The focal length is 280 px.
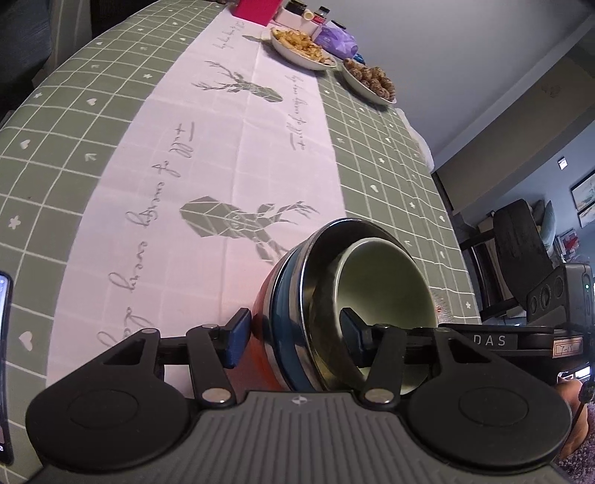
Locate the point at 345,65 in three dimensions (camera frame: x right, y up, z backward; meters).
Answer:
(0.127, 0.498, -0.629)

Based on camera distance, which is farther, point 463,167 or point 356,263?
point 463,167

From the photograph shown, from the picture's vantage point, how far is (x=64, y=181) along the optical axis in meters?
0.196

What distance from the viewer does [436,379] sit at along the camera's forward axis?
0.061m

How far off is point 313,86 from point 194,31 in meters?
0.311

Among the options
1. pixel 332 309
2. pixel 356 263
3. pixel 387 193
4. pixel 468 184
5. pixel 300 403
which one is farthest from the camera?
pixel 468 184

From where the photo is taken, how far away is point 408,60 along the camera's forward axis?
3.242 ft

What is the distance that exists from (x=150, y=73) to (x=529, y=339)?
531mm

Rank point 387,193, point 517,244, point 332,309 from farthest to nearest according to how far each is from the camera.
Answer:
point 517,244, point 387,193, point 332,309

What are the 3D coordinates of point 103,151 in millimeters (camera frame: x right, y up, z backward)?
(-212, 106, -233)

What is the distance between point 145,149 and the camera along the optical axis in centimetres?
26.2

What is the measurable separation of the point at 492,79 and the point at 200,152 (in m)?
1.579

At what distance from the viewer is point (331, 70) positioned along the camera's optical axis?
67.8 centimetres

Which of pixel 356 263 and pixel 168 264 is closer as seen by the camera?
pixel 356 263

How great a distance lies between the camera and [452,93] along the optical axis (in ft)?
3.719

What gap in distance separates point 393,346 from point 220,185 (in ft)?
0.849

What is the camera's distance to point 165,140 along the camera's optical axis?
0.282m

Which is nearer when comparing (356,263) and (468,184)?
(356,263)

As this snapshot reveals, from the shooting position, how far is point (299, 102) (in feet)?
1.547

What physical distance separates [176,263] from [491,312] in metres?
1.020

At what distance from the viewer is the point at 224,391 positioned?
62 millimetres

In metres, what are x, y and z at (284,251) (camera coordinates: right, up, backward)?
(-0.015, -0.003, -0.292)

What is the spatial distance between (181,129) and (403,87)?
1.233 metres
